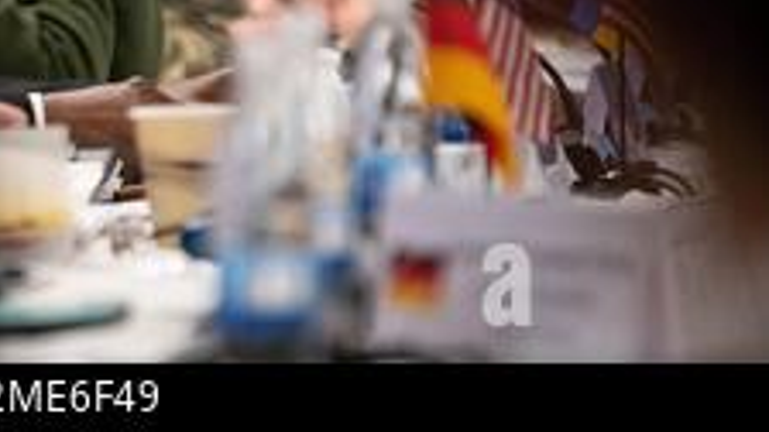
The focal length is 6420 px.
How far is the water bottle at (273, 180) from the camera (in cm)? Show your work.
Edges: (286, 12), (273, 350)
Real span ≈ 22.7 cm
Span in the image = √((286 - 273)² + (350 - 12)²) = 338 px
Depth = focal length · real span / span in the image = 6420 · 22.7 / 338 = 431.2 cm
